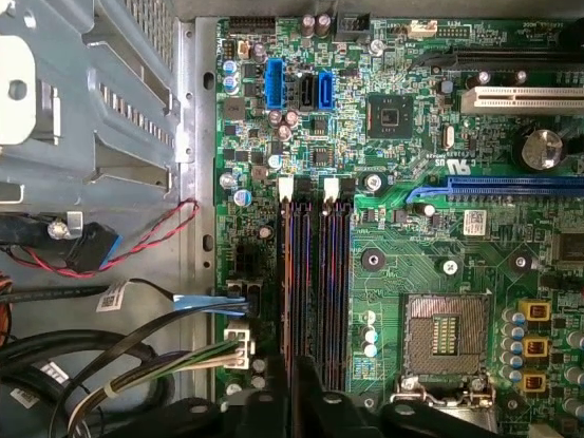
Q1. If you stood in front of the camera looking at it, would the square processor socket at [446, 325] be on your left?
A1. Yes

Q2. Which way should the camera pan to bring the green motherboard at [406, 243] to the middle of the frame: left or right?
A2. Right

